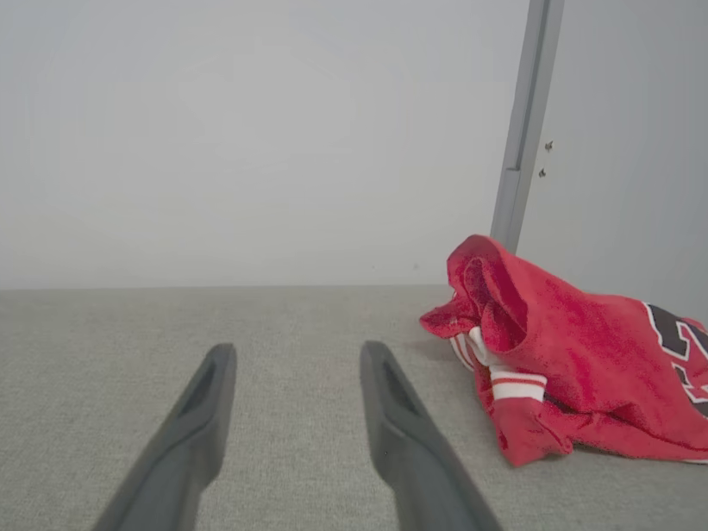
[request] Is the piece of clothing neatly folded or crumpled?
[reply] Crumpled
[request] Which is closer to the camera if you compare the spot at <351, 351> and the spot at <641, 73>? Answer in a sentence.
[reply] Between the spot at <351, 351> and the spot at <641, 73>, the one closer to the camera is the spot at <351, 351>.
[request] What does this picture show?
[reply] A gripper's two fingers point toward a grey surface with a crumpled red garment on the right, in front of a plain pale wall.
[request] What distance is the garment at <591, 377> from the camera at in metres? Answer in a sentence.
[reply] The depth of the garment at <591, 377> is 0.273 m.
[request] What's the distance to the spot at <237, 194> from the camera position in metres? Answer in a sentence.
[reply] The distance between the lens and the spot at <237, 194> is 0.604 m.
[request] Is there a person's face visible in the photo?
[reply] No, no face is visible.
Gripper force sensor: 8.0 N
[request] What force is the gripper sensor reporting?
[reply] The gripper force sensor reports 8.0 N.
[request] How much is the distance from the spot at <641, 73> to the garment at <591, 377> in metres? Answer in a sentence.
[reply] The spot at <641, 73> and the garment at <591, 377> are 0.546 m apart.
